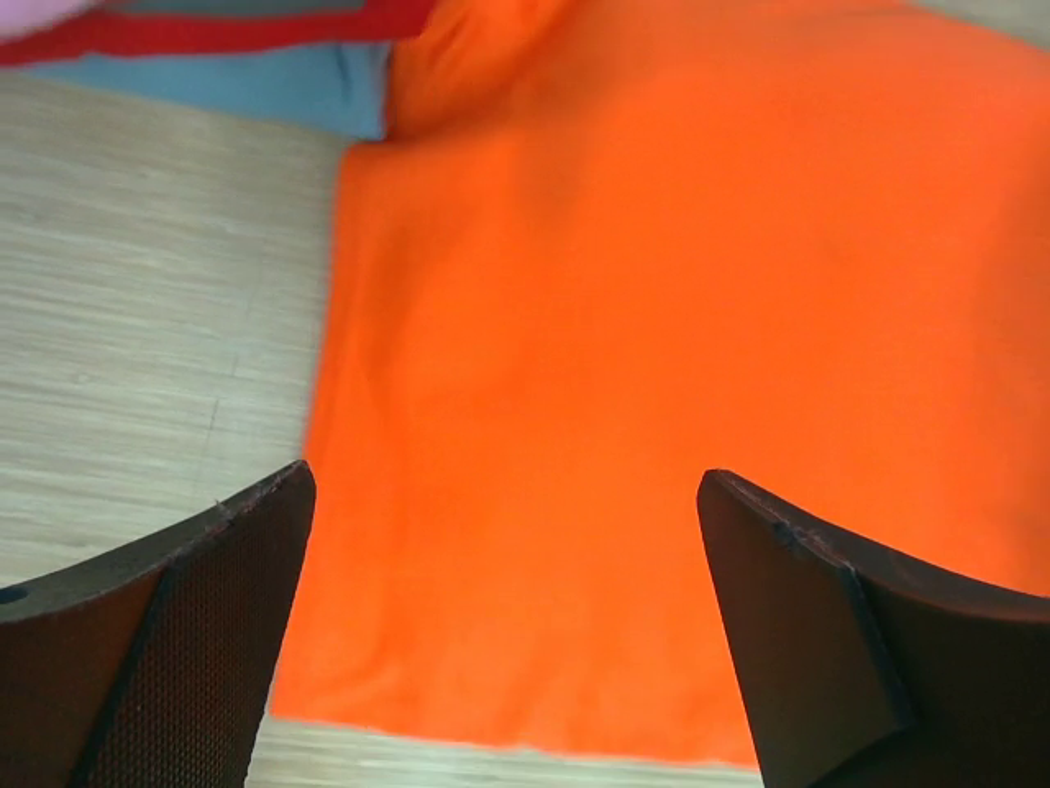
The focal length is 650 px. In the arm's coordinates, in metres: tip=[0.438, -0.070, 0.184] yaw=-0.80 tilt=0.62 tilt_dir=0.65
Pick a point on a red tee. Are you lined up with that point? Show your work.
Red tee: at (214, 25)
Going straight down, the gripper lands at: (485, 342)
Error right in the picture ≈ -0.095 m
Error up in the picture ≈ 0.124 m
Picture right, in the arm's axes = (cos(yaw), sin(yaw)) = (cos(-0.80), sin(-0.80)) = (0.697, -0.717)
Picture up, in the arm's axes = (-sin(yaw), cos(yaw)) = (0.717, 0.697)
Move = error right · picture right + error up · picture up = -0.095 · (0.697, -0.717) + 0.124 · (0.717, 0.697) = (0.023, 0.155) m
New position = tip + move = (0.438, -0.070) + (0.023, 0.155) = (0.461, 0.085) m
Distance to move = √(0.023² + 0.155²) = 0.157 m
Lined up (within 0.02 m)? 0.157 ≥ 0.02, so no
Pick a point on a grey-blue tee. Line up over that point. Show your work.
Grey-blue tee: at (246, 82)
Going straight down, the gripper lands at: (485, 342)
Error right in the picture ≈ -0.095 m
Error up in the picture ≈ 0.112 m
Picture right, in the arm's axes = (cos(yaw), sin(yaw)) = (cos(-0.80), sin(-0.80)) = (0.697, -0.717)
Picture up, in the arm's axes = (-sin(yaw), cos(yaw)) = (0.717, 0.697)
Move = error right · picture right + error up · picture up = -0.095 · (0.697, -0.717) + 0.112 · (0.717, 0.697) = (0.014, 0.146) m
New position = tip + move = (0.438, -0.070) + (0.014, 0.146) = (0.452, 0.076) m
Distance to move = √(0.014² + 0.146²) = 0.147 m
Lined up to begin with (within 0.02 m)? 0.147 ≥ 0.02, so no
